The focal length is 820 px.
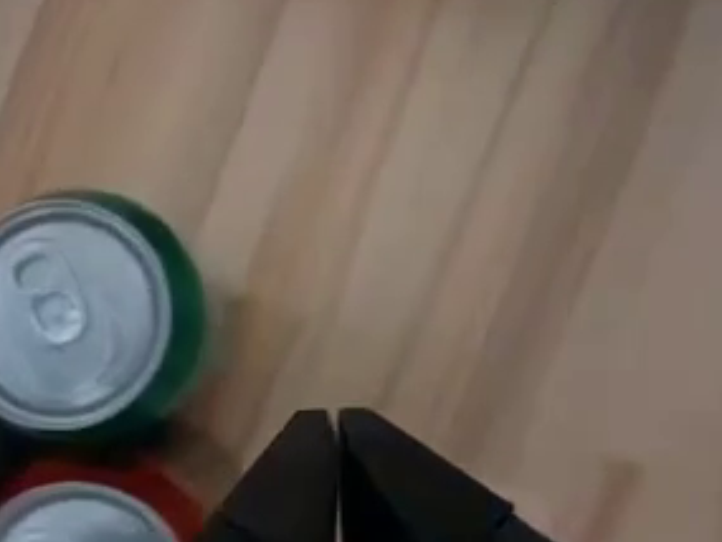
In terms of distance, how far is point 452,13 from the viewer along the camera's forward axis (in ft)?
1.062

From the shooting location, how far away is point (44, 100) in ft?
1.025

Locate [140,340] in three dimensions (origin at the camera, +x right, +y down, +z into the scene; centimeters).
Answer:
(-5.1, 1.6, 18.4)

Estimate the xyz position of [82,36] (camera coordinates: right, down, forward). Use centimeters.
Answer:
(-11.0, -9.3, 31.6)

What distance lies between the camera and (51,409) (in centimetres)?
18.1

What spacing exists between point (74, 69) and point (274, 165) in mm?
89

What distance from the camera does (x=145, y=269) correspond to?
186 mm

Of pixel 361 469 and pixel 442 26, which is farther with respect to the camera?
pixel 442 26

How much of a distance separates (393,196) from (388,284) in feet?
0.110

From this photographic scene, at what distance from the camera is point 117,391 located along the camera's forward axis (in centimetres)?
18.3

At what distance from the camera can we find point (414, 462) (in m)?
0.089

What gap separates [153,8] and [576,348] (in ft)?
0.679

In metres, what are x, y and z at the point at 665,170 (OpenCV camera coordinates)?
(0.110, -0.036, 0.322)

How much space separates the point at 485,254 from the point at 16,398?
187 mm

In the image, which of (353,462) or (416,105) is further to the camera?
(416,105)

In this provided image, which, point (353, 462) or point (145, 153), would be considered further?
point (145, 153)

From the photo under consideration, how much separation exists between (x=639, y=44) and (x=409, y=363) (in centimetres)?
14.7

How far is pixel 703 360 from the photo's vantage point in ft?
1.035

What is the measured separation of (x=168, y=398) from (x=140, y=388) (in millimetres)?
15

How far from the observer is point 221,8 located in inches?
12.58

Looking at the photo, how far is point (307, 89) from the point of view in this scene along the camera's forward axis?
318 millimetres
